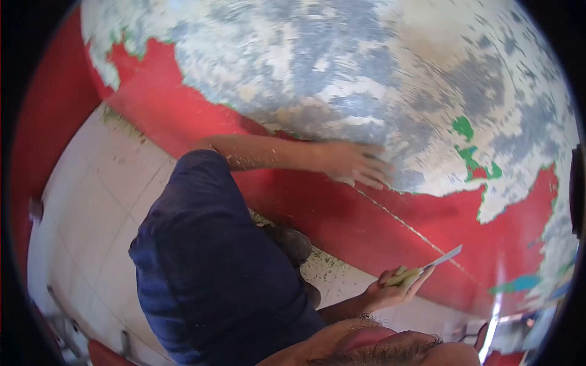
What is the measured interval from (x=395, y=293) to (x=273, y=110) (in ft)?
1.456

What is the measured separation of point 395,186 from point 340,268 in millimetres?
758

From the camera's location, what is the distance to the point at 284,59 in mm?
258

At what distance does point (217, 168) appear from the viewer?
0.254 m

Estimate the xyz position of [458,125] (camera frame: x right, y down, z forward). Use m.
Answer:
(0.253, -0.103, 0.201)

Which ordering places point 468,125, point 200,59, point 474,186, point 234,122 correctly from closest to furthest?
point 468,125 → point 474,186 → point 200,59 → point 234,122

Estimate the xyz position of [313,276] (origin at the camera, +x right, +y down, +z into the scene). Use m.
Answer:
(0.083, 0.457, 0.931)

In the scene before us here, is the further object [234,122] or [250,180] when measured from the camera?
[250,180]

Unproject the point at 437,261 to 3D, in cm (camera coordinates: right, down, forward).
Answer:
(27.5, 14.0, 27.5)

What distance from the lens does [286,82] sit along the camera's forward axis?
0.295m

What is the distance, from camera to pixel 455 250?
25.9 centimetres

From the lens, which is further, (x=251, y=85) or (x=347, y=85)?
(x=251, y=85)

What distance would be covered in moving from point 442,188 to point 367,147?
19.1 centimetres

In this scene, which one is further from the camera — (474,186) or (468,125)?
(474,186)

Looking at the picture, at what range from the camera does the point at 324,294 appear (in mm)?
909

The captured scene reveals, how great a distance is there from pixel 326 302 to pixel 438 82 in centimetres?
101.2

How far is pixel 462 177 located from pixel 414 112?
0.566 ft

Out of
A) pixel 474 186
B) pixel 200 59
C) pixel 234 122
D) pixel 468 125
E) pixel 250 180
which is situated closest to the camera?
pixel 468 125

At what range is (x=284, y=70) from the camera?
0.902 ft

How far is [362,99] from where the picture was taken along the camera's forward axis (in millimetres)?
265

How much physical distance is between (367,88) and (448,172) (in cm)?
22.3

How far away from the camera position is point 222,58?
0.953 feet

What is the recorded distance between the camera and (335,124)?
1.089ft
